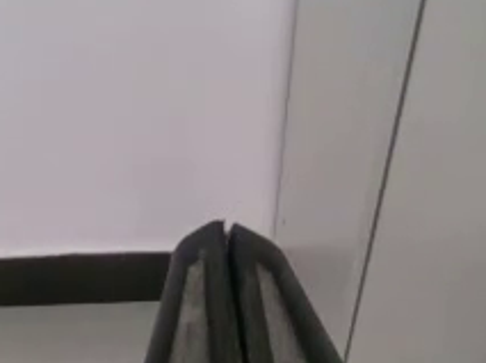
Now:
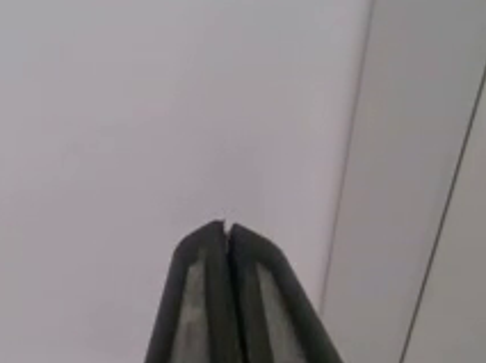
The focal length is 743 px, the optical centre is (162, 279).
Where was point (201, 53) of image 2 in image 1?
out of view
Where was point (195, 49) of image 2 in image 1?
out of view
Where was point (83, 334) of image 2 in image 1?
out of view
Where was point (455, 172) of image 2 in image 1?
out of view
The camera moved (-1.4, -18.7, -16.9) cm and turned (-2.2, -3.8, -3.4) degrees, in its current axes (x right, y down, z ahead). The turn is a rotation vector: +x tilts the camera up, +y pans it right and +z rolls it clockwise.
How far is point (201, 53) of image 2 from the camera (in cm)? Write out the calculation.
Match in image 1: out of view, so can't triangulate
Depth by eye ≈ 62.4 cm
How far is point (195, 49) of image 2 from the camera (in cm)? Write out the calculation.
Match in image 1: out of view, so can't triangulate
Depth by eye ≈ 62.3 cm
